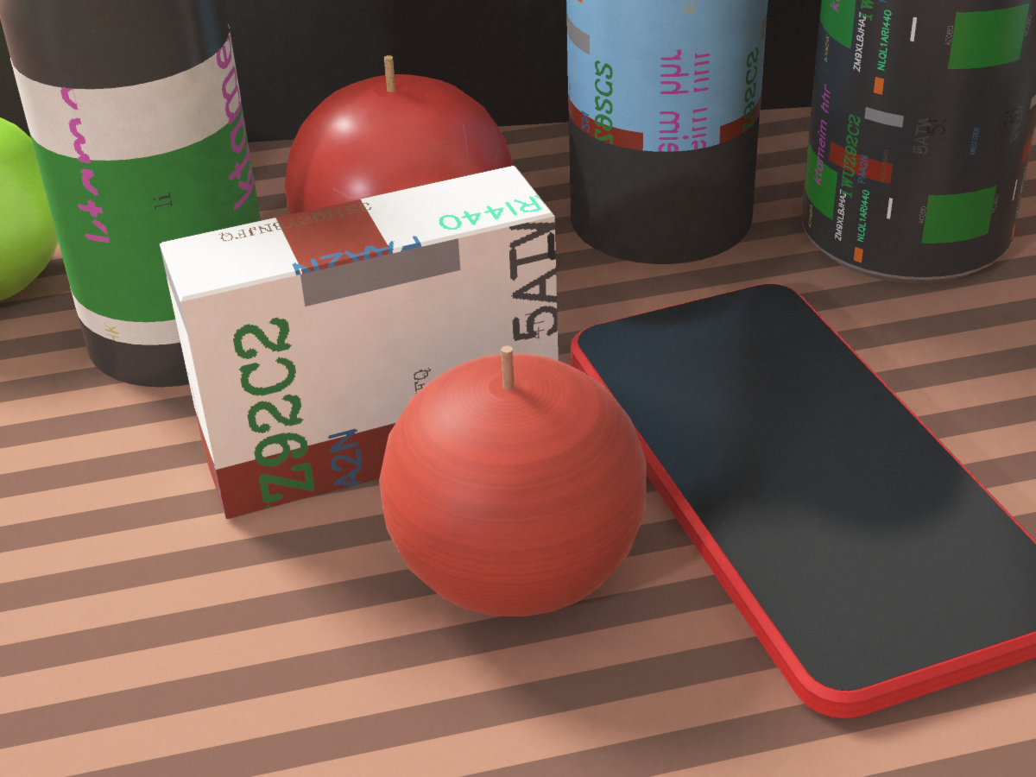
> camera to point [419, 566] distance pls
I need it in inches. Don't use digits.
thirteen inches
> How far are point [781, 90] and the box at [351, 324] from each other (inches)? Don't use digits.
ten inches
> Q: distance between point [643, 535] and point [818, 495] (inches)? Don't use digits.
two inches
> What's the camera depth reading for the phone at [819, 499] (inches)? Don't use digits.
fourteen inches
